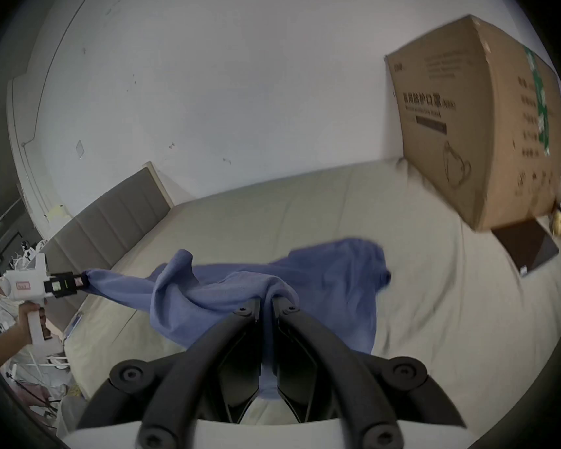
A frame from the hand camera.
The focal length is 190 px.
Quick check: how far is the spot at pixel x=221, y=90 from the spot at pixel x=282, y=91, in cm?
That's roughly 31.2 centimeters.
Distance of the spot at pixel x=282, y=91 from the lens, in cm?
The depth is 71.2 centimeters.
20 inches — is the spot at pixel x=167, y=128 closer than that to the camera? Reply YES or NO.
NO
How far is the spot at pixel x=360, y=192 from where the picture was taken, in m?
It's 0.607 meters away.
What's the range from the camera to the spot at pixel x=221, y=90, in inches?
Looks like 29.1 inches.
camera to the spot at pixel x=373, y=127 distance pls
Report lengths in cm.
The spot at pixel x=373, y=127 sits about 73.2 centimeters away.
